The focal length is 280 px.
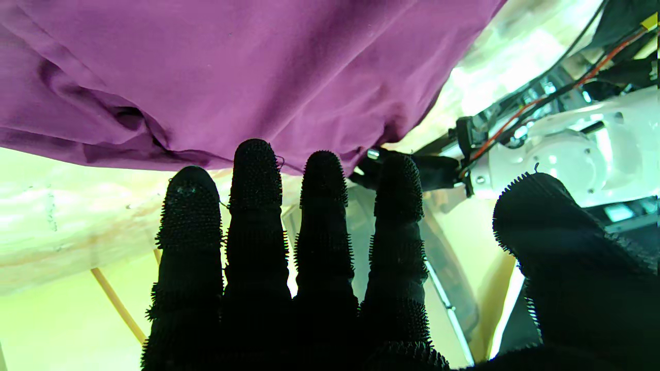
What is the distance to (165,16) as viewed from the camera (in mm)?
130

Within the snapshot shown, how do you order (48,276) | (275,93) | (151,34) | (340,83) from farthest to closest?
(48,276), (340,83), (275,93), (151,34)

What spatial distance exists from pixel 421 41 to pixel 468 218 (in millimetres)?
2131

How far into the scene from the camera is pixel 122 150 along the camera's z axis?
0.189m

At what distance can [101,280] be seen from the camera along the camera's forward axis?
18.83 inches

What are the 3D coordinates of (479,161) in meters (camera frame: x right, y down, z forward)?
(0.205, -0.037, 0.376)

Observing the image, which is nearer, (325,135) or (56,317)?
(325,135)

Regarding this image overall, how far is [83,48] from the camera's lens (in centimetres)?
12.5

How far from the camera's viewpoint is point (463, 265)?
1.816 meters

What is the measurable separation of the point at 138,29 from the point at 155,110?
0.052 m

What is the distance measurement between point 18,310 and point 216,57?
52.5 centimetres

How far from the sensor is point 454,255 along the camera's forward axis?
178.8 centimetres

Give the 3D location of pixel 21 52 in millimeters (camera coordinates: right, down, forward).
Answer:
(-128, -57, 116)

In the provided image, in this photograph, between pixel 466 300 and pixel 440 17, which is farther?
pixel 466 300

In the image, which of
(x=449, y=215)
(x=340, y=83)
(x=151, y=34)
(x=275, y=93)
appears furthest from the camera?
(x=449, y=215)

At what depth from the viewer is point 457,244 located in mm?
1855

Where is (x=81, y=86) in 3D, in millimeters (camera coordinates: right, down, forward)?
(-123, -52, 141)

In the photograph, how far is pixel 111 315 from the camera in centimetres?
46.9

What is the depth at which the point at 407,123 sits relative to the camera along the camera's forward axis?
0.353 metres

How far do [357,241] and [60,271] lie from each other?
0.708 meters

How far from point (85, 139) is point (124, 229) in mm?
246

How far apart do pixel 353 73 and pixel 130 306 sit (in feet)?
1.761
